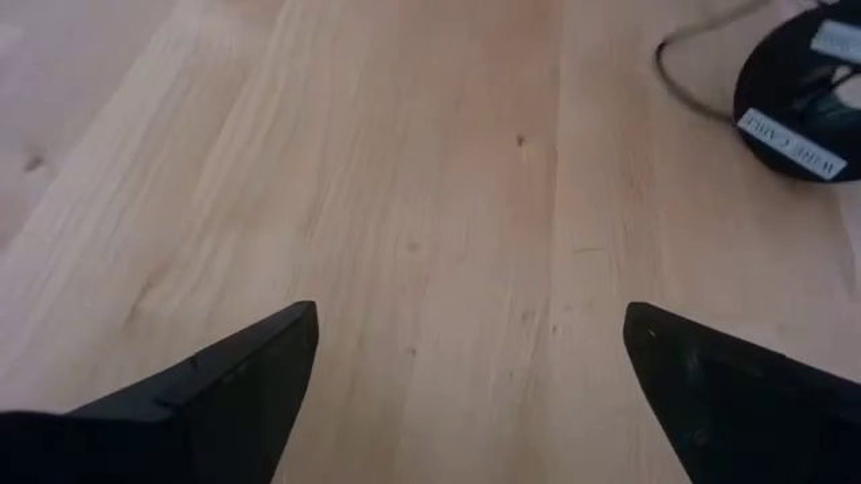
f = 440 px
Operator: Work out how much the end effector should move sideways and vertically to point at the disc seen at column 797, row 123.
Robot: Go 0.138 m to the right and 0.042 m up.
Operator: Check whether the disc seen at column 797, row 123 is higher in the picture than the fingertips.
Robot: Yes.
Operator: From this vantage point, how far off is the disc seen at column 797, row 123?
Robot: Its depth is about 0.175 m.
